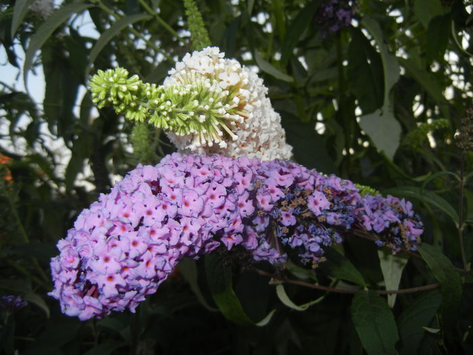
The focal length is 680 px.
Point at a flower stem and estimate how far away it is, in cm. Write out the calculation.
Pixel: (344, 291)
Edge pixels: (252, 269), (437, 287)
Span in the image = √((437 - 252)² + (287 - 269)²) = 186 px
Actual span ≈ 9.6 cm
Depth = focal length × actual span / span in the image = 680 × 9.6 / 186 = 35.1 cm
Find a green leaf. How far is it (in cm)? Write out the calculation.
Pixel: (385, 115)
Edge pixels: (374, 20), (389, 158)
Span in the image = √((389 - 374)² + (158 - 20)²) = 139 px
Actual span ≈ 8.0 cm
Depth = focal length × actual span / span in the image = 680 × 8.0 / 139 = 39.1 cm
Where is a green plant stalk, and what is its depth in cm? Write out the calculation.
Pixel: (461, 213)
Edge pixels: (462, 151), (463, 268)
Span in the image = √((463 - 462)² + (268 - 151)²) = 117 px
Actual span ≈ 6.0 cm
Depth = focal length × actual span / span in the image = 680 × 6.0 / 117 = 34.9 cm
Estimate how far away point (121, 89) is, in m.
0.280
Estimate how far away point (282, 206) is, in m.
0.321
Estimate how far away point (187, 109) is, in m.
0.293
